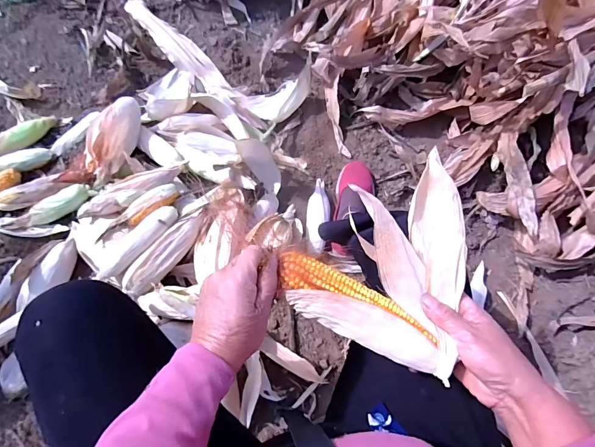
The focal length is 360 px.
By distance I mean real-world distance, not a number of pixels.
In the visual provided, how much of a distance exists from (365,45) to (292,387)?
2.977 feet

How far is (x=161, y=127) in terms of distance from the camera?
95.9 cm

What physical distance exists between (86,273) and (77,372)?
0.553 meters

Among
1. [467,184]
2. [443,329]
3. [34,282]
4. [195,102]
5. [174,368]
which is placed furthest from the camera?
[195,102]

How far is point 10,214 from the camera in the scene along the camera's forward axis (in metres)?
0.908

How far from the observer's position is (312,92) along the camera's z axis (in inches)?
41.03

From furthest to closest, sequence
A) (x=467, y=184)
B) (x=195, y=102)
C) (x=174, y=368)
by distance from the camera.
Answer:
(x=195, y=102), (x=467, y=184), (x=174, y=368)

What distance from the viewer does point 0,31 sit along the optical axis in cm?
113.5

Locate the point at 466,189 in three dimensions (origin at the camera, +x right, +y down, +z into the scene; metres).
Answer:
(0.439, -0.088, 0.928)

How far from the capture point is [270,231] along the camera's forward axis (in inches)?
31.29

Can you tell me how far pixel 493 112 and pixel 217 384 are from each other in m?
0.854

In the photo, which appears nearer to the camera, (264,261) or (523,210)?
(264,261)

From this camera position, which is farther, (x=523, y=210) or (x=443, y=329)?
(x=523, y=210)

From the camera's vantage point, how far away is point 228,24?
3.772 feet

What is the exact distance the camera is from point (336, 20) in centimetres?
103.5

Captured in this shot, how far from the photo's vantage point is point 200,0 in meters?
1.186

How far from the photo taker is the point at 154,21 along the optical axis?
3.653ft

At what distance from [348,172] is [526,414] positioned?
2.248 ft

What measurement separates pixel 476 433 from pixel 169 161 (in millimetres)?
825

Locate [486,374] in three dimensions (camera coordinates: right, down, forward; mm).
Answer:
(175, 139, 331)

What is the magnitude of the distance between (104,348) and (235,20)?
109.8 centimetres

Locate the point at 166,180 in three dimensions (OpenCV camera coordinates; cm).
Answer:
(-31.3, -10.3, 85.7)

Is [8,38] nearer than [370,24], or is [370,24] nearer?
[370,24]
